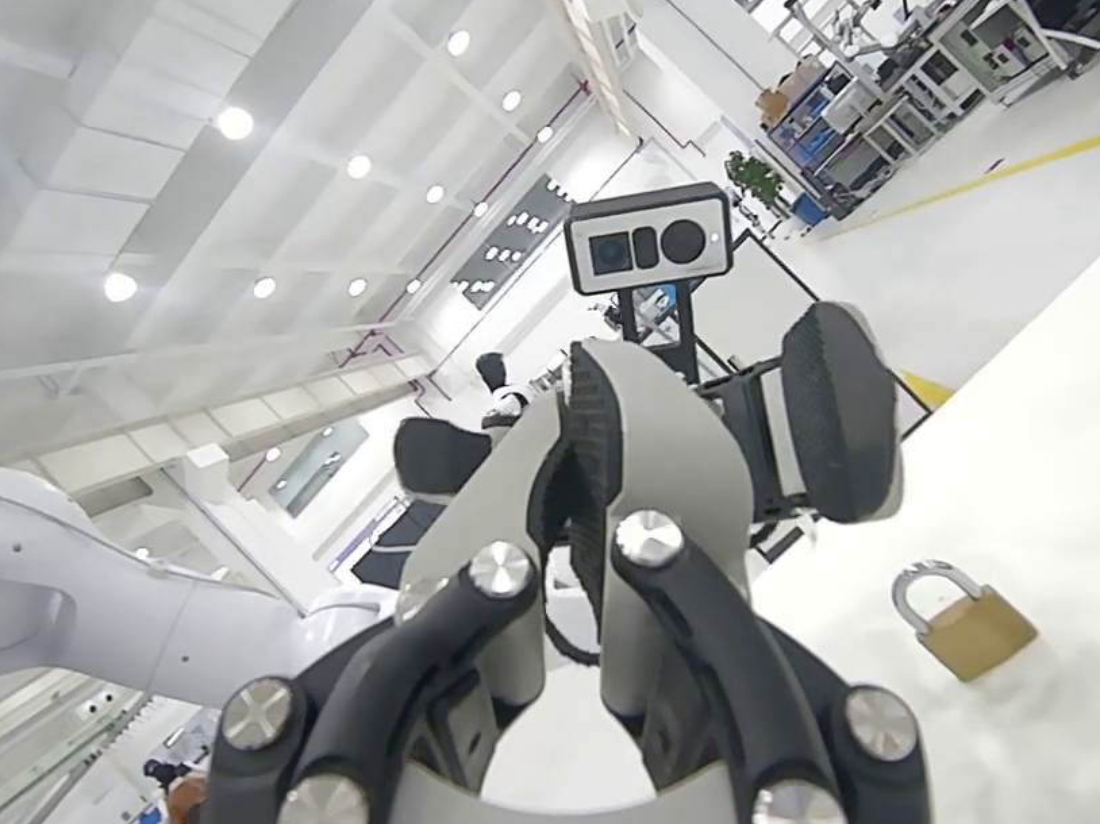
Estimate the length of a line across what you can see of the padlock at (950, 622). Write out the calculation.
True size ≈ 4.1 cm
Edge pixels: (925, 648), (988, 585)
Apparent size = √((988 - 925)² + (648 - 585)²) = 89 px
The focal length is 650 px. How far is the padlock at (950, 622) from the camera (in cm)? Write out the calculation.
Distance from the camera = focal length × true size / apparent size = 650 × 4.1 / 89 = 29.9 cm
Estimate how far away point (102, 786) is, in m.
4.956
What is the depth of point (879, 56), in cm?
527.4
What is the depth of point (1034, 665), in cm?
27.8
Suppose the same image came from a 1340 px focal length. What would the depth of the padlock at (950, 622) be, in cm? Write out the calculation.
Distance from the camera = focal length × true size / apparent size = 1340 × 4.1 / 89 = 61.7 cm
